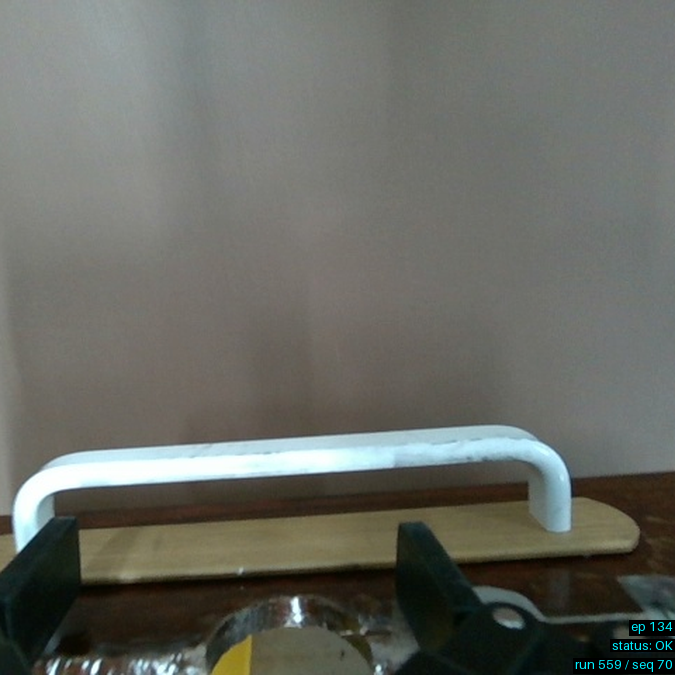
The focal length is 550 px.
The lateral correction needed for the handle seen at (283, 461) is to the right.
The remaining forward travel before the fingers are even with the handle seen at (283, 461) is 14 millimeters.
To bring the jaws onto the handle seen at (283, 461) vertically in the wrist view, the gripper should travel 23 millimeters up.
